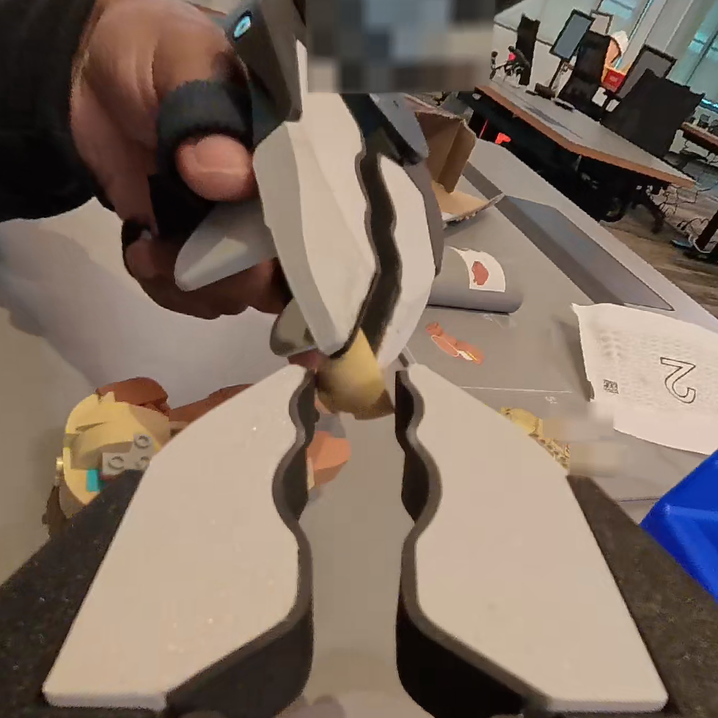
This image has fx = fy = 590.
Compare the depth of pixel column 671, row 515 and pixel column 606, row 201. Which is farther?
Pixel column 606, row 201.
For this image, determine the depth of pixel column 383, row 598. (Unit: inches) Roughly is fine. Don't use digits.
Nine inches.
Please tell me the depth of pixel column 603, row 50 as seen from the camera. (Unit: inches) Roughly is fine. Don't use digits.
One hundred eighty-eight inches.
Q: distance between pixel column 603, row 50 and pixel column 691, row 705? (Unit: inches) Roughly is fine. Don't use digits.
Two hundred nineteen inches.
